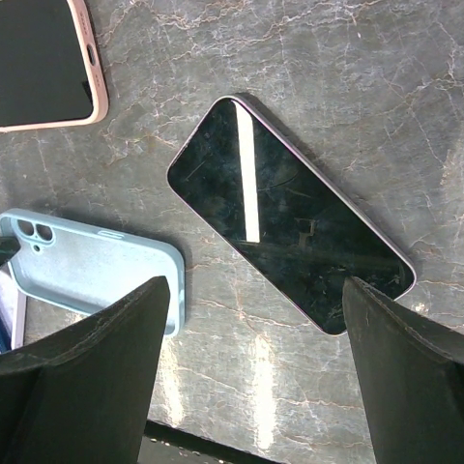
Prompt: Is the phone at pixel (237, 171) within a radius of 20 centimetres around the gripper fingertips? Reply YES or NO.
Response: YES

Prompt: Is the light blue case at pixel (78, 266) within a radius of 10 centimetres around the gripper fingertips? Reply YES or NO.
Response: NO

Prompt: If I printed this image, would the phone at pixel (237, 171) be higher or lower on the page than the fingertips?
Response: higher

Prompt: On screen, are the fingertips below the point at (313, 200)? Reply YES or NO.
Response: YES

